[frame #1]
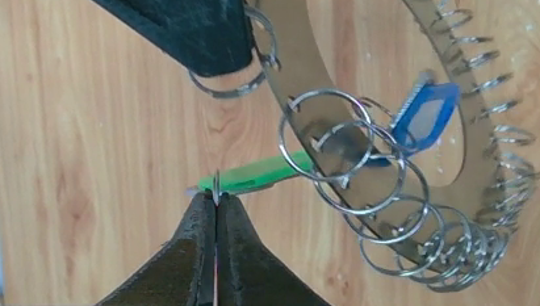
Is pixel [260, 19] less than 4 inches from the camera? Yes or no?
no
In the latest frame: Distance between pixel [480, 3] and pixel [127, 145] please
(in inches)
11.6 inches
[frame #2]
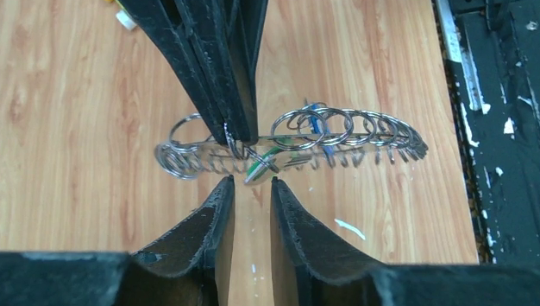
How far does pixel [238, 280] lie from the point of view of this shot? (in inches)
15.3 inches
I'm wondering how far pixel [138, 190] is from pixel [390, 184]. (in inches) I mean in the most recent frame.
11.2 inches
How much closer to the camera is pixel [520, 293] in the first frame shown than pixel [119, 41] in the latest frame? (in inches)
7.2 inches
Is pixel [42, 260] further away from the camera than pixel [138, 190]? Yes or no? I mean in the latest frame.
no
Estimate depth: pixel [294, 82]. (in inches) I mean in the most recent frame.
16.6 inches
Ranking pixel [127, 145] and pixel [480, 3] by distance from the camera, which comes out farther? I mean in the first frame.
pixel [127, 145]
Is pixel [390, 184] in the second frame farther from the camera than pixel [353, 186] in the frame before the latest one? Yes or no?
yes
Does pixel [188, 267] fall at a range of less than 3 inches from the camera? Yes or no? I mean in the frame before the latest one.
no
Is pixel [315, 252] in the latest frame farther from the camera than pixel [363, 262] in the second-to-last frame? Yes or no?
no
